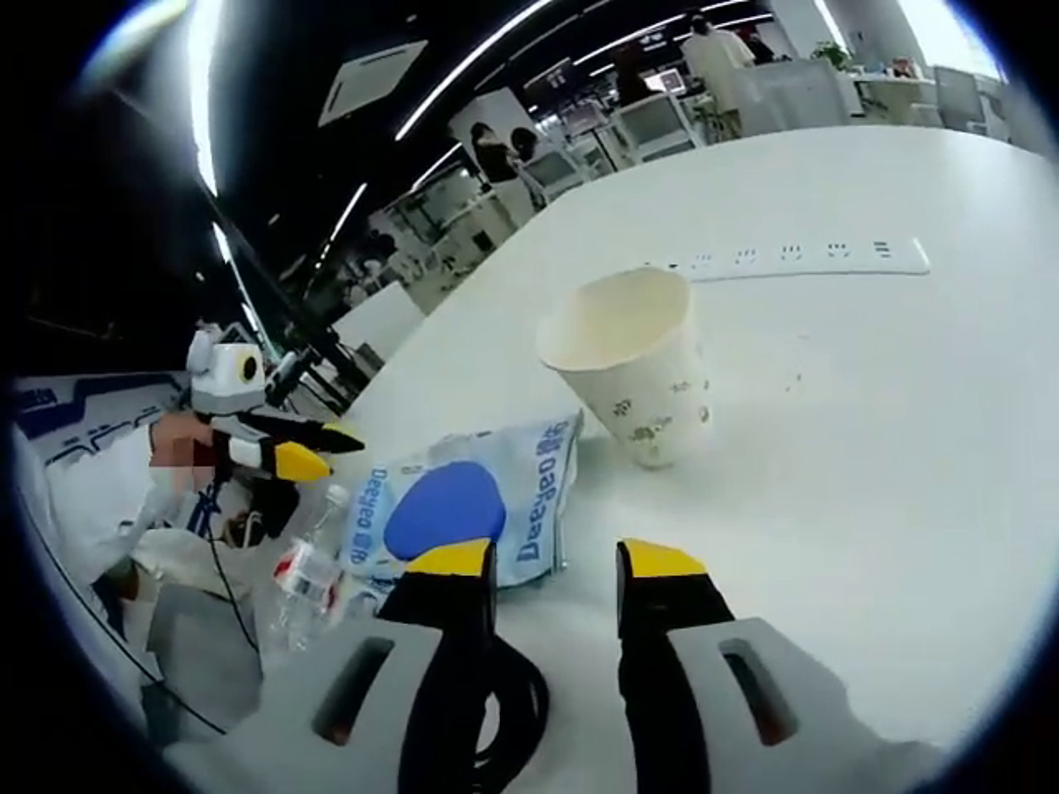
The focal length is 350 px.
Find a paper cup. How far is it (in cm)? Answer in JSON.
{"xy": [637, 364], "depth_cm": 11.5}
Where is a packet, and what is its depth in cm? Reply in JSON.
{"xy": [457, 505], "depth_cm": 20.7}
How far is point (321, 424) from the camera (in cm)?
30.7
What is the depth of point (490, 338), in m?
0.41
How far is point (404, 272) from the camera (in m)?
4.59
